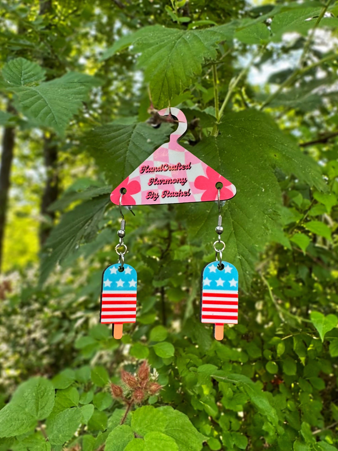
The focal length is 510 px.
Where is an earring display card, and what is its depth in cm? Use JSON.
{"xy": [172, 175], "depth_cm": 21.0}
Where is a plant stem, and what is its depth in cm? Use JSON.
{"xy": [216, 91], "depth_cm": 23.4}
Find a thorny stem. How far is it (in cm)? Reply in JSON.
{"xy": [237, 81], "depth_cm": 25.3}
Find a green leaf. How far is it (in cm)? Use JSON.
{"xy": [249, 185], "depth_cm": 21.5}
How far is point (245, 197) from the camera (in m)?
0.214
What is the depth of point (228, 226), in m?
0.216
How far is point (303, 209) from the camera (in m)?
0.277
